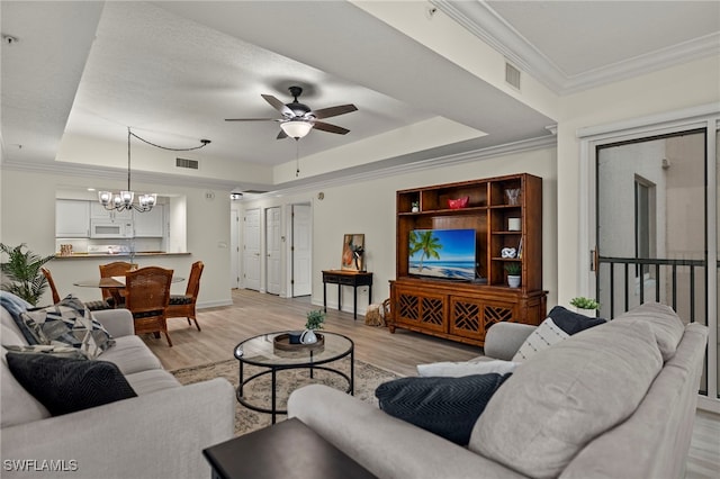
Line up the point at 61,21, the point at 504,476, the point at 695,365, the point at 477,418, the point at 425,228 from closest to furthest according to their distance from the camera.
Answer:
the point at 504,476
the point at 477,418
the point at 695,365
the point at 61,21
the point at 425,228

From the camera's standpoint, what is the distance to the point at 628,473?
0.73m

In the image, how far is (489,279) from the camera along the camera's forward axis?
4316 mm

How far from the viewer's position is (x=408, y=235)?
5.36 m

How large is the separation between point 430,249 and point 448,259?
31 centimetres

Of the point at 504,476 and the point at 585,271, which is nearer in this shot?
the point at 504,476

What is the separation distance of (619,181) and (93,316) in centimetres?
436

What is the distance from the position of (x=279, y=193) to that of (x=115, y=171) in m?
3.22

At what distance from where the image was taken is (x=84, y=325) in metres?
2.57

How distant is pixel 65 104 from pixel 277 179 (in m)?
4.20

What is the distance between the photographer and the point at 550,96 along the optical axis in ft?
11.1

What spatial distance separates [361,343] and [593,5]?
12.2ft

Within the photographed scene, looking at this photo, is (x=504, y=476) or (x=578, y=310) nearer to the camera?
(x=504, y=476)

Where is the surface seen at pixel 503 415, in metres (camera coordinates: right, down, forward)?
(0.36, 0.44, 0.99)

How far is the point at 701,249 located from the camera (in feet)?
9.50

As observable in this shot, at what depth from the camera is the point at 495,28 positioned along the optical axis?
8.41ft

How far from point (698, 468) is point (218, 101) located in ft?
14.9

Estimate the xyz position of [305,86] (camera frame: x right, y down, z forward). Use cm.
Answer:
(-50, -140, 356)

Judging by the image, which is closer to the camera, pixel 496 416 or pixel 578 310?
pixel 496 416

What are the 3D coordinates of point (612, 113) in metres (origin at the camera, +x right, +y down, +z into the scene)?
(2.08, -1.04, 3.21)

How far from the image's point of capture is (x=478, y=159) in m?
4.85

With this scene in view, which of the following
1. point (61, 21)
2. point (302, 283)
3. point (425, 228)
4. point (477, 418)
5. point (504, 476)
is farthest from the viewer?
point (302, 283)

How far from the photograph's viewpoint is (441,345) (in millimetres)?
4488
